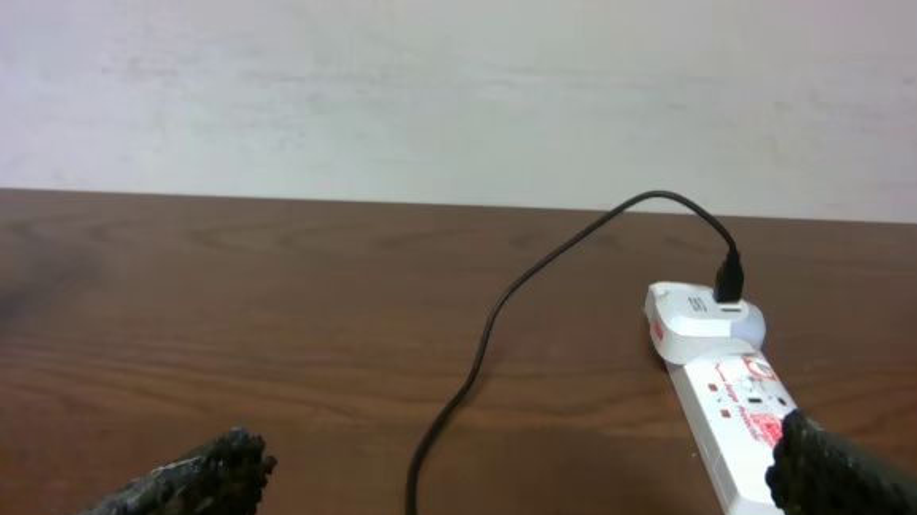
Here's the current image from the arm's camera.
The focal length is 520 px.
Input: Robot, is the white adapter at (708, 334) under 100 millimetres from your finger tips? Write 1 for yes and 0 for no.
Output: 0
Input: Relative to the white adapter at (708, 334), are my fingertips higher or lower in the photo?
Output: lower
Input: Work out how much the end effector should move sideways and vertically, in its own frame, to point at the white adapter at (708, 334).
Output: right by 129 millimetres; down by 95 millimetres
